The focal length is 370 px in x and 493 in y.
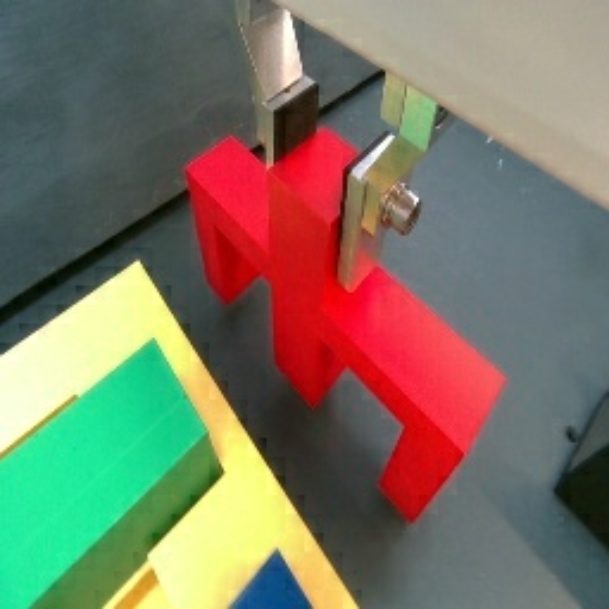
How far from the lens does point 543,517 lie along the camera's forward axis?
189mm

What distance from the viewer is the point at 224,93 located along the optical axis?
30.0 cm

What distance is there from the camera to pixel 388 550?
0.18 m

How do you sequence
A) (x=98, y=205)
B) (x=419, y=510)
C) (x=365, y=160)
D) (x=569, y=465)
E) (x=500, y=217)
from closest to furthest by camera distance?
(x=365, y=160)
(x=419, y=510)
(x=569, y=465)
(x=98, y=205)
(x=500, y=217)

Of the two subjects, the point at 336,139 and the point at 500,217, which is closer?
the point at 336,139

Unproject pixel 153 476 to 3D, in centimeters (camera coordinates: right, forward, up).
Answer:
(-4.5, 11.6, -4.0)

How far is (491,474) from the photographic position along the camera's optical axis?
199mm

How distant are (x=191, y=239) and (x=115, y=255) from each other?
0.06m

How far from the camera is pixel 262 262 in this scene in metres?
0.17

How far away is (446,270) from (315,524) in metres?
0.16

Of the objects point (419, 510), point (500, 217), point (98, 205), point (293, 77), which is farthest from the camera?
point (500, 217)

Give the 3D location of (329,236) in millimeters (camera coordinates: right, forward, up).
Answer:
(11, 123, 17)

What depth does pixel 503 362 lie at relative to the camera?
23.2 centimetres

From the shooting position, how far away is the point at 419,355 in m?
0.14

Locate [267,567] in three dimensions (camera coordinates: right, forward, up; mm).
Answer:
(-8, 104, -55)

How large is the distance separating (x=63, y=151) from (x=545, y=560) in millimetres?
332

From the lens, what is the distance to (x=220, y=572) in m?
0.13

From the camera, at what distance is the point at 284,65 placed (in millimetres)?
128

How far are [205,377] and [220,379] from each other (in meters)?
0.06

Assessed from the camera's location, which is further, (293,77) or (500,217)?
(500,217)

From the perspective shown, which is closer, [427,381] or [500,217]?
[427,381]

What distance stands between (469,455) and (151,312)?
17.7 cm

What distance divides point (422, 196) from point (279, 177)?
0.21 meters
